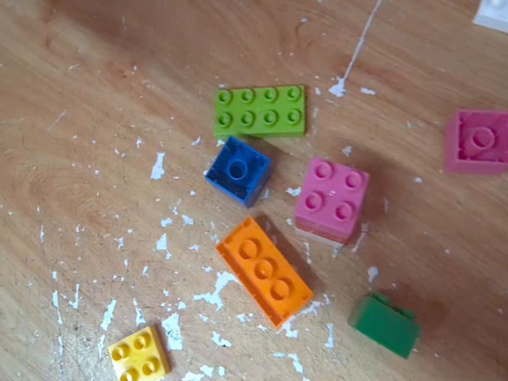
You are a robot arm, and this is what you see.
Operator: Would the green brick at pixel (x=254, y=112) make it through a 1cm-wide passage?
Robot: No
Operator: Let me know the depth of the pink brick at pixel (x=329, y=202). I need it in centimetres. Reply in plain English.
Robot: Along the camera's viewing axis, the pink brick at pixel (x=329, y=202) is 19.0cm out.
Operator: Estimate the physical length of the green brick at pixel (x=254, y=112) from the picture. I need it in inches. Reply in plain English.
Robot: The object referred to as the green brick at pixel (x=254, y=112) is roughly 2.5in long.
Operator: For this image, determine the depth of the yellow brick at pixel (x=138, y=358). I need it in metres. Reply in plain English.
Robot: In camera coordinates, the yellow brick at pixel (x=138, y=358) has a depth of 0.239m.
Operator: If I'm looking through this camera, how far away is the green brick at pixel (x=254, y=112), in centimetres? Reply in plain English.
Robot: From where the picture was taken, the green brick at pixel (x=254, y=112) is about 25.4cm away.
